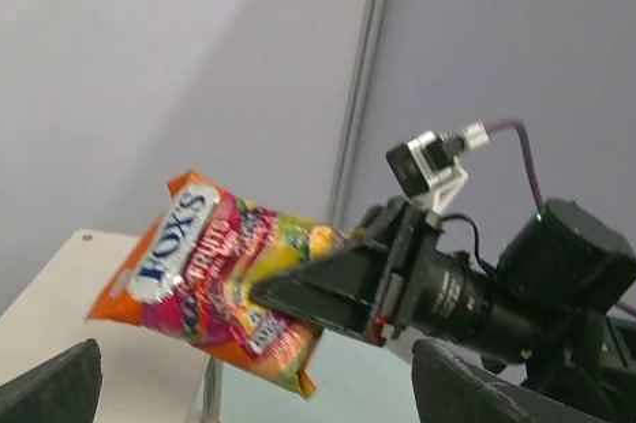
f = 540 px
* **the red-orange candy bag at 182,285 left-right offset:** Left 2.0 inches
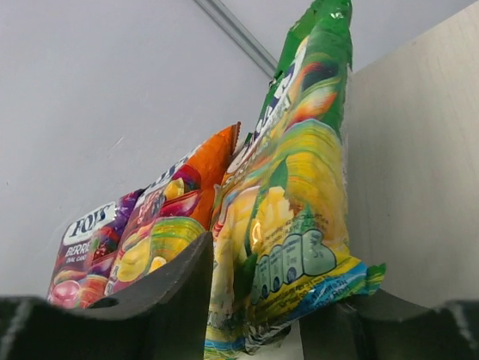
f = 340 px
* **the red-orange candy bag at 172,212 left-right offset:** Left 2.0 inches
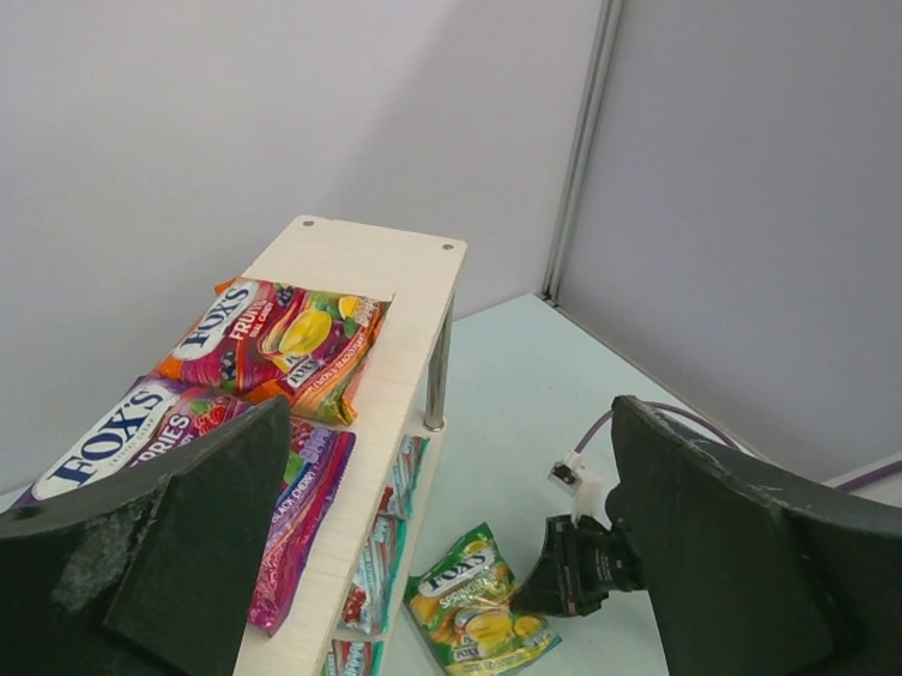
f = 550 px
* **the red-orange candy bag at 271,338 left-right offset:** Left 5.2 inches
